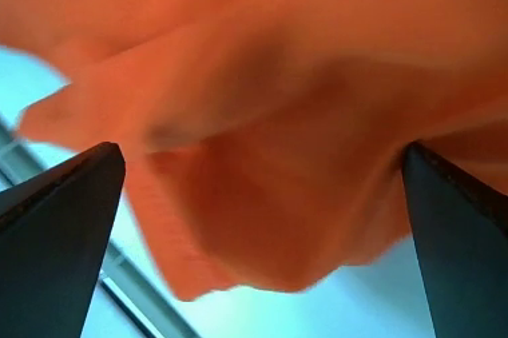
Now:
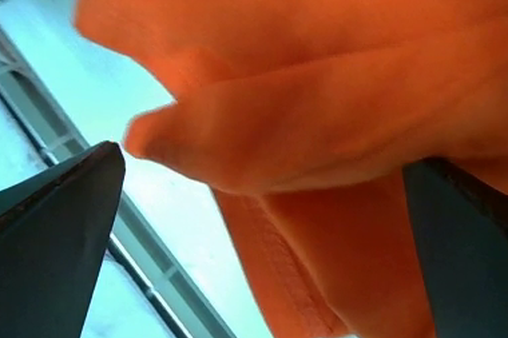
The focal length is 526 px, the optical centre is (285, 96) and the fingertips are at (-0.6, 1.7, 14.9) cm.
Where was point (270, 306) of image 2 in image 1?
[164, 263]
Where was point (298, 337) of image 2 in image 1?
[193, 289]
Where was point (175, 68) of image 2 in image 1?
[61, 56]
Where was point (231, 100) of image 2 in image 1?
[104, 78]
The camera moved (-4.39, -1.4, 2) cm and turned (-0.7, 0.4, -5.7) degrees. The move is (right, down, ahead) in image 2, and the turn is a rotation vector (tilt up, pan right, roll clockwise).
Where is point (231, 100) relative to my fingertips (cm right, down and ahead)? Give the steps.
Match in image 1: (104, 78)
Lens distortion: small
Corrected for the turn = (104, 78) rotated by (0.7, -0.4, 5.7) degrees = (103, 53)
Shift in x = 103 − 231 = -128 px
Pixels from centre = 103 − 285 = -182 px
Depth = (focal length × move right − pixels from centre × move ahead) ÷ shift = (526 × (-4.39) − (-182) × 2) ÷ (-128) = (-2309.14 − (-364)) ÷ (-128) = -1945.14 ÷ (-128) = 15.2 cm
Right of the camera = (x − centre x) × depth ÷ focal length = (231 − 285) × 15.2 ÷ 526 = -1.6 cm
Down from the camera = (y − centre y) × depth ÷ focal length = (100 − 96) × 15.2 ÷ 526 = 0.1 cm
Offset = (right, down, depth) − fingertips = (-1.6, 0.1, 15.2) − (-0.6, 1.7, 14.9) = (-1.0, -1.6, 0.3) cm
Between the fingers? maybe
